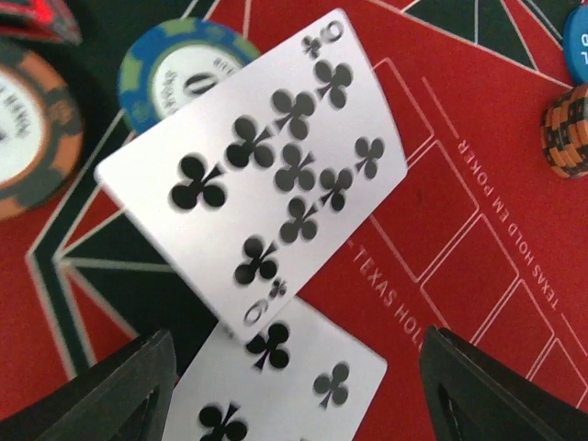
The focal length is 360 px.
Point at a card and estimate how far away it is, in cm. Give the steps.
Pixel: (248, 186)
Endpoints: (215, 87), (329, 257)
Size in pixels = √((329 - 215)² + (257 - 87)²) = 205 px
Actual size ≈ 6.0 cm
Depth = focal length · actual size / size in pixels = 360 · 6.0 / 205 = 10.5 cm
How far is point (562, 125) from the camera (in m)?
0.158
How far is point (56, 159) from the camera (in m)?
0.077
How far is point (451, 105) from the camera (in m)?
0.146
